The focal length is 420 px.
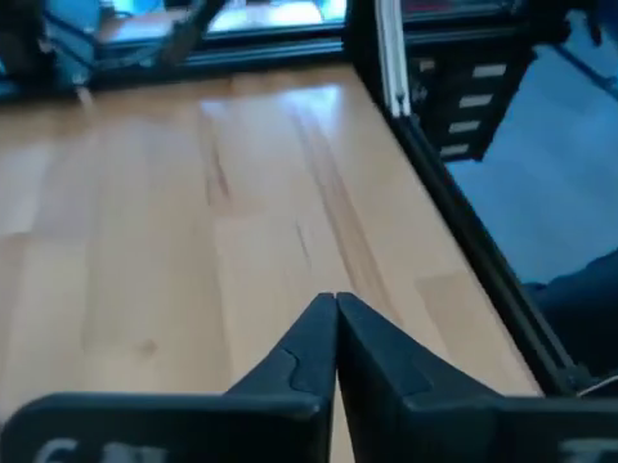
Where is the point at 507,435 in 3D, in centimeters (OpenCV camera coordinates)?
(1.7, 1.8, 3.6)

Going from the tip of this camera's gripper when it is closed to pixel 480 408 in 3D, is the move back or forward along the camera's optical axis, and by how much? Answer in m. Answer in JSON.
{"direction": "back", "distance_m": 0.072}

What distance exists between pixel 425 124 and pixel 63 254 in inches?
19.19

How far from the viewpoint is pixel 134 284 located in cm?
29.8

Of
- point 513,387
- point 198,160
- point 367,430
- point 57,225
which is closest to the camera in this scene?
point 367,430

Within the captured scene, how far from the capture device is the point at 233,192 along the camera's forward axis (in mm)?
361

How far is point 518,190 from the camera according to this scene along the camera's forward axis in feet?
5.290

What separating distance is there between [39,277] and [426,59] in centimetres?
48.7

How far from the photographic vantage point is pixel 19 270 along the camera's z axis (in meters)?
0.300

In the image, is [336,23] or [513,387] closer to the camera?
[513,387]

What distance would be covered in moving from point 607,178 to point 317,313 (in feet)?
6.556

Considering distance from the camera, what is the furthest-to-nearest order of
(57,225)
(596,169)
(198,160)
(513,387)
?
1. (596,169)
2. (198,160)
3. (57,225)
4. (513,387)

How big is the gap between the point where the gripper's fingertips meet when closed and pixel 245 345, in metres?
0.181

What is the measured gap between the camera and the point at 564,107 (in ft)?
6.550

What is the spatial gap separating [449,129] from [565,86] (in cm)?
193.4

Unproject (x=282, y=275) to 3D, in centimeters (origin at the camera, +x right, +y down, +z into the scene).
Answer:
(-2.0, 3.3, 31.2)

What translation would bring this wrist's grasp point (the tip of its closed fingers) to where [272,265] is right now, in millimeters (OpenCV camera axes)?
(-34, 6, 207)

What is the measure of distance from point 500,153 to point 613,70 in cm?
103.0

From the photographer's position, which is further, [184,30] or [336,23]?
[336,23]

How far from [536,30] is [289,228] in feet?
1.442

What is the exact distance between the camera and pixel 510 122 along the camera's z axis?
6.229 feet

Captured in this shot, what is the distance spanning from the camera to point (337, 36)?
0.511 meters

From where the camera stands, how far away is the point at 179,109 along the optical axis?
1.415 feet

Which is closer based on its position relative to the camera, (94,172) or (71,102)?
(94,172)

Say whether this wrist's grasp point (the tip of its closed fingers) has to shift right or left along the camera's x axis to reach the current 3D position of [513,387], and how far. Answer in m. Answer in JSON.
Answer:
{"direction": "right", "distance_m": 0.126}

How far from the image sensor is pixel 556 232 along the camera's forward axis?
1.485m

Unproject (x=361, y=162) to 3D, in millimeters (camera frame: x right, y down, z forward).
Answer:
(49, -65, 396)
